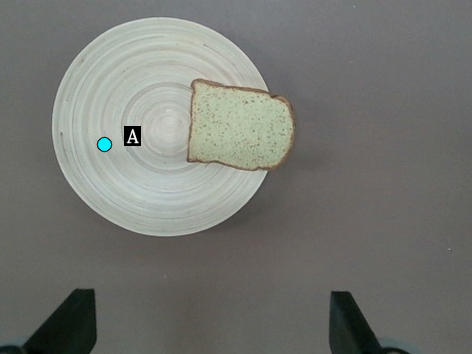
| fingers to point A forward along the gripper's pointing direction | 39.3 cm |
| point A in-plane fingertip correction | 17.9 cm to the left; 3.3 cm up |
